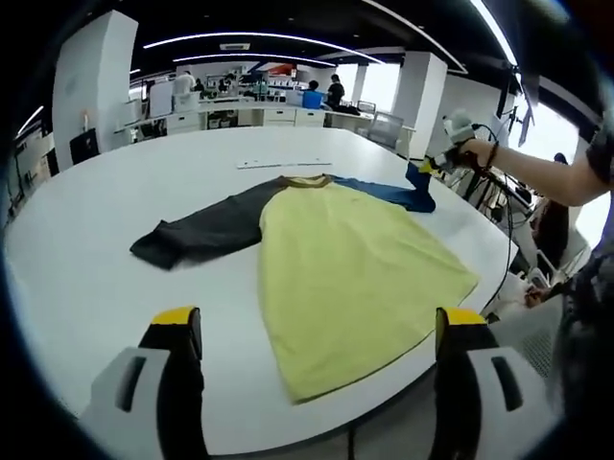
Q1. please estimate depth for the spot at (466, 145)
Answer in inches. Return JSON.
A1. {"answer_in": 13.1}

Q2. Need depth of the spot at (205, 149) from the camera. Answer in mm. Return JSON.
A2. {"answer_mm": 616}

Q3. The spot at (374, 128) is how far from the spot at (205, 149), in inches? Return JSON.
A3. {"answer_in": 108.8}

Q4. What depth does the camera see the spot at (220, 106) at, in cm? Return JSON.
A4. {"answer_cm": 201.2}

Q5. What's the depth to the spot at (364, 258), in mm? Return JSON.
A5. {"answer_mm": 304}

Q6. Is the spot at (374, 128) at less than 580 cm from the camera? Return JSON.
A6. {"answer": true}

